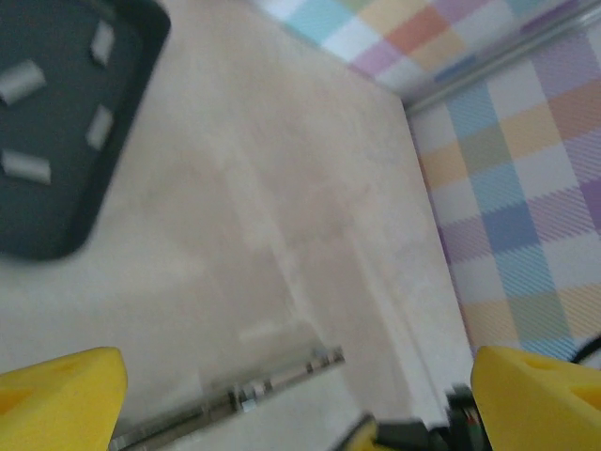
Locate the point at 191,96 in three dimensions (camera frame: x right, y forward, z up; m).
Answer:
(-0.110, 0.389, 0.138)

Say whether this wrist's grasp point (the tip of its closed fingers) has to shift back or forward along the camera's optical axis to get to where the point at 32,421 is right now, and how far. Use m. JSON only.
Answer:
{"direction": "back", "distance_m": 0.031}

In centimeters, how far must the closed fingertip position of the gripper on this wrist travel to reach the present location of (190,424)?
21.8

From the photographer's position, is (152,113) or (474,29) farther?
(474,29)

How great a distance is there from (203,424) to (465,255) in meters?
0.690

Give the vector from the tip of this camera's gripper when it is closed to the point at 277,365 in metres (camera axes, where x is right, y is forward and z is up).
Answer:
(-0.018, 0.272, -0.102)

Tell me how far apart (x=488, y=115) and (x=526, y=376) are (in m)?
0.840

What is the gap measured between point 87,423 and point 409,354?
0.546 m

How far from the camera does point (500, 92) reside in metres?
0.764

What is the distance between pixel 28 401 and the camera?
64 millimetres

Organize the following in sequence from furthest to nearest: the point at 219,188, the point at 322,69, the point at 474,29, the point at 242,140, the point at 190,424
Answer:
the point at 474,29
the point at 322,69
the point at 242,140
the point at 219,188
the point at 190,424

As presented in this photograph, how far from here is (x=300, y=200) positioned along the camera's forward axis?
471 mm

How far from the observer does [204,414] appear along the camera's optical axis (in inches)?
10.83

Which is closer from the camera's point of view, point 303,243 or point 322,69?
point 303,243

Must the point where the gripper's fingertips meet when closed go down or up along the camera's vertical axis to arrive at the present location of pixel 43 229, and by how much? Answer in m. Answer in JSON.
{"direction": "up", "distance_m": 0.033}

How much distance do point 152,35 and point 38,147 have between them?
16.1cm

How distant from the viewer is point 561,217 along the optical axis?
2.248ft

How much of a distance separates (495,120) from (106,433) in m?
0.870

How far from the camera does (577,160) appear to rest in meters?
0.672

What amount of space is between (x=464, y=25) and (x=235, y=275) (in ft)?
2.049

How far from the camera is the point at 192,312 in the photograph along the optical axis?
12.56 inches

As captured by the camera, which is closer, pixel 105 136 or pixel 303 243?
pixel 105 136

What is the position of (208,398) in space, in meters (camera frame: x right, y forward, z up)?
(-0.067, 0.283, -0.133)

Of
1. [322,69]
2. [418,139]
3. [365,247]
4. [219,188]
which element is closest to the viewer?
[219,188]

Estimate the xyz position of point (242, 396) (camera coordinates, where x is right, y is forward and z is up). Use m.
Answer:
(-0.043, 0.301, -0.139)

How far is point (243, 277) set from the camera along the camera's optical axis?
0.370 m

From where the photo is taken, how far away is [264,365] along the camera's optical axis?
35.5 centimetres
